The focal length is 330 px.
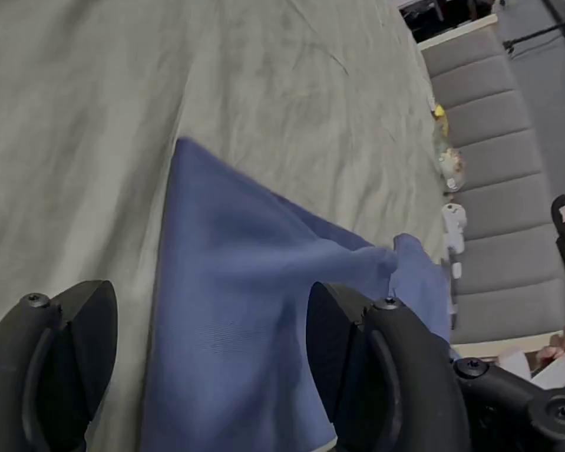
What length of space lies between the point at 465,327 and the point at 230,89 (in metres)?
1.05

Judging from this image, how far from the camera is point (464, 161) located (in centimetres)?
105.1

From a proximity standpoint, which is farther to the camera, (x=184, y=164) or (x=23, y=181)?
(x=184, y=164)

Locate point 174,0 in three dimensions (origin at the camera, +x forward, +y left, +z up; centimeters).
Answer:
(13.8, 5.3, 11.5)

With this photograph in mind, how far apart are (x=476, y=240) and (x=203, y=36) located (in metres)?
1.07

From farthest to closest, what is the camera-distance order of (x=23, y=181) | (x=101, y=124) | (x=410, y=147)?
(x=410, y=147) > (x=101, y=124) > (x=23, y=181)

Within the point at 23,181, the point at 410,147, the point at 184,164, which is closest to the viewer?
the point at 23,181

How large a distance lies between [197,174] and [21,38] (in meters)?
0.09

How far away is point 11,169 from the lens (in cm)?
7.9

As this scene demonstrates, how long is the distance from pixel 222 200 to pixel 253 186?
0.02 meters

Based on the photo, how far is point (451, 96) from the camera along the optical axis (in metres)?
1.11

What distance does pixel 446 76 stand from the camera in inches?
44.75

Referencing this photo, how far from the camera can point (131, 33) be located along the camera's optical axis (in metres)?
0.12

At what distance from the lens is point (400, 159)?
1.680ft

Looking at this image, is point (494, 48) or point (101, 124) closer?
point (101, 124)

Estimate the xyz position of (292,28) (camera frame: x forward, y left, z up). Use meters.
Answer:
(0.249, -0.014, 0.163)

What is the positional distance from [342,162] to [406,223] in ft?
0.77

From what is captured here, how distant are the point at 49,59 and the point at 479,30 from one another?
4.934 feet

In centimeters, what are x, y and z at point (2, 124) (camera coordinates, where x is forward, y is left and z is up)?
(7.5, 8.6, 2.7)

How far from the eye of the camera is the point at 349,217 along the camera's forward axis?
293 millimetres

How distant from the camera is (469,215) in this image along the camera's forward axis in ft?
3.30

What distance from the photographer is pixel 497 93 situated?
3.298 ft
